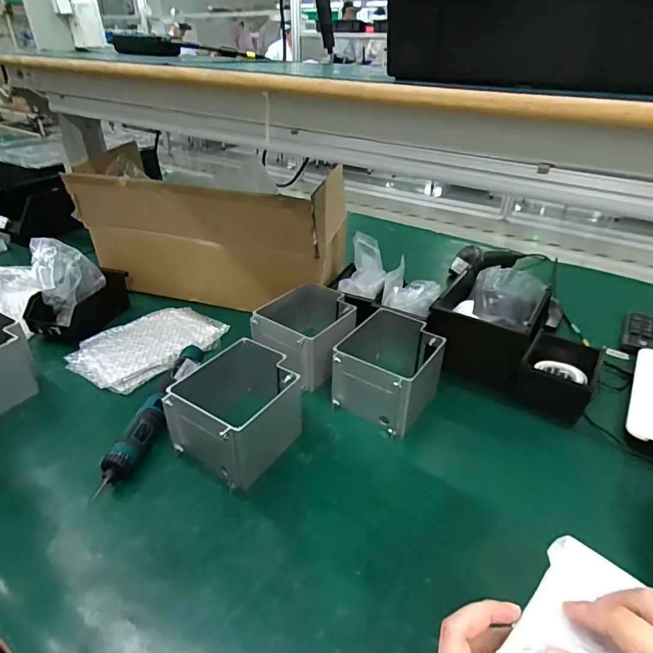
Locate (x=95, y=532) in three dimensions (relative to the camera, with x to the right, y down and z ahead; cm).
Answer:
(-26.5, 23.6, 51.0)

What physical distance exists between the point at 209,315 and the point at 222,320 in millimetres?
36

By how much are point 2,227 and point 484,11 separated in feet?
4.025

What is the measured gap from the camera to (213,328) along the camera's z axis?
0.836 m

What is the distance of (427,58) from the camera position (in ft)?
1.420

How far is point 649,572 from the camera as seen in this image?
46.3 centimetres

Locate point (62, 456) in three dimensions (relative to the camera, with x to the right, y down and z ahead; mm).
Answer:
(-356, 175, 600)

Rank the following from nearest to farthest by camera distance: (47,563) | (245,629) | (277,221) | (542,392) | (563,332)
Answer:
(245,629) → (47,563) → (542,392) → (277,221) → (563,332)

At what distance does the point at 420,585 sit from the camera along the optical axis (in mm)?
465

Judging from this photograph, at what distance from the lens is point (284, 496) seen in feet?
1.832

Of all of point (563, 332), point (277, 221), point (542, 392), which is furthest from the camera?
point (563, 332)

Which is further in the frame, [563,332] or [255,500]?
[563,332]

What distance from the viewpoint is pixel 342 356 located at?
636mm

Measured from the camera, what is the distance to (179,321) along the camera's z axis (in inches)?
33.40

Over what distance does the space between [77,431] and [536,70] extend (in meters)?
0.714

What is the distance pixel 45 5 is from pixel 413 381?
101.3 cm

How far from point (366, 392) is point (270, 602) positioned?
0.289 metres

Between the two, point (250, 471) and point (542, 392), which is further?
point (542, 392)

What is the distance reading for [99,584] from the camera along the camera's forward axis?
0.464m

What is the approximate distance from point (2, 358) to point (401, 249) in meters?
0.963

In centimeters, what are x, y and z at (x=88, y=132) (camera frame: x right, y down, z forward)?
(-53.6, -43.6, 100.2)

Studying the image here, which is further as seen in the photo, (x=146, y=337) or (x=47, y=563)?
(x=146, y=337)

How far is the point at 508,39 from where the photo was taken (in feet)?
1.346
